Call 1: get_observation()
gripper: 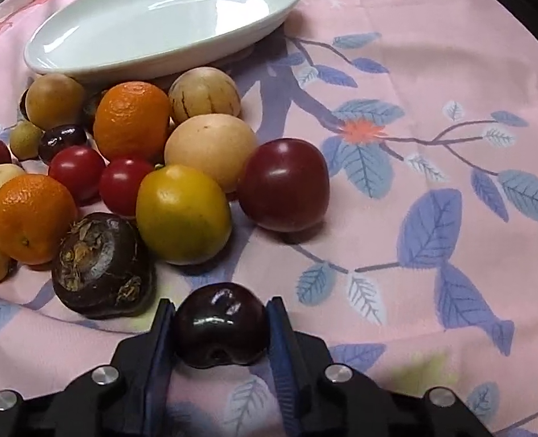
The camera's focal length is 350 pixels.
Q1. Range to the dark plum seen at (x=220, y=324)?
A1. ~4 inches.

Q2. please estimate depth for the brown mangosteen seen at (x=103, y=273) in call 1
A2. ~5 inches.

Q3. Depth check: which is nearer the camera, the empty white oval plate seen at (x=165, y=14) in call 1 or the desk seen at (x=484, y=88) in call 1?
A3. The desk.

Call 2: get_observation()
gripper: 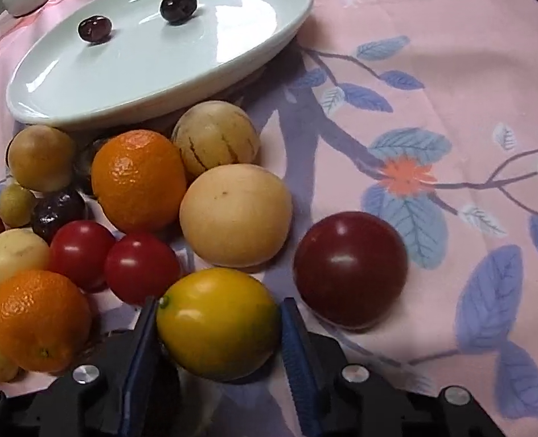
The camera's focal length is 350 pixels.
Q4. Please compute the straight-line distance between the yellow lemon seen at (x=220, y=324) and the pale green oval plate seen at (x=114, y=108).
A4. ~5 inches.

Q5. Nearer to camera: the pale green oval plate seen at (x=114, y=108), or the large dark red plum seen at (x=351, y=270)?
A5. The large dark red plum.

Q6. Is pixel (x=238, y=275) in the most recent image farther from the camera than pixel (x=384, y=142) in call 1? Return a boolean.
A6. False

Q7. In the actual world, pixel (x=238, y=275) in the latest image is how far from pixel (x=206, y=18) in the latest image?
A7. ~10 inches.

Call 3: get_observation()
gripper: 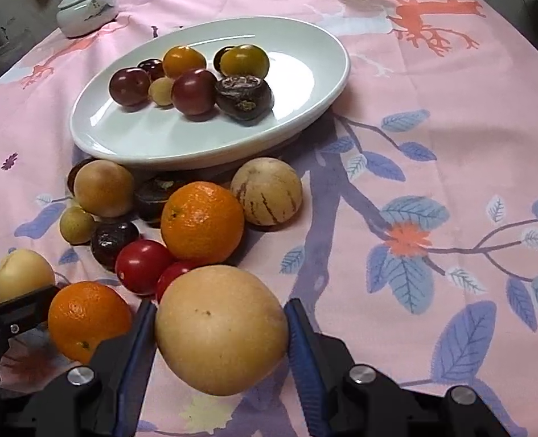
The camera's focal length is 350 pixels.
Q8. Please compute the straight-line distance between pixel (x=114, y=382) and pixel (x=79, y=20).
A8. ~28 inches.

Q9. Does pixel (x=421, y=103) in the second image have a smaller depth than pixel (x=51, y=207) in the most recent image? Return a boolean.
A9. True

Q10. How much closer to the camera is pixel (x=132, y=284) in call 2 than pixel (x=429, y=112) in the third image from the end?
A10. 3 inches.

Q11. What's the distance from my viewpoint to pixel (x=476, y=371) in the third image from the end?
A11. ~4 inches.

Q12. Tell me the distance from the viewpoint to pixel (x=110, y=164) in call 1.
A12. ~6 inches.

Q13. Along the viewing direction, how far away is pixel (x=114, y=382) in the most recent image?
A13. ~3 inches.

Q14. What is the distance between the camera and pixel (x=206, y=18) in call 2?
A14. ~10 inches.

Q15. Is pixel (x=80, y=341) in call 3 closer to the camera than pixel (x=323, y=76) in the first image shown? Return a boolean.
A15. True

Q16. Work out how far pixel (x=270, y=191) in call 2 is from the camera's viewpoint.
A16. ~5 inches.

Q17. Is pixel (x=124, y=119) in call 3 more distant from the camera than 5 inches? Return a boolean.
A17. True

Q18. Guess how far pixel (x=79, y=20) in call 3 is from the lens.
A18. ~21 inches.

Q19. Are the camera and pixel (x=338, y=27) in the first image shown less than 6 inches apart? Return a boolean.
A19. False

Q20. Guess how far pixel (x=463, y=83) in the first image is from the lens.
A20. ~8 inches.

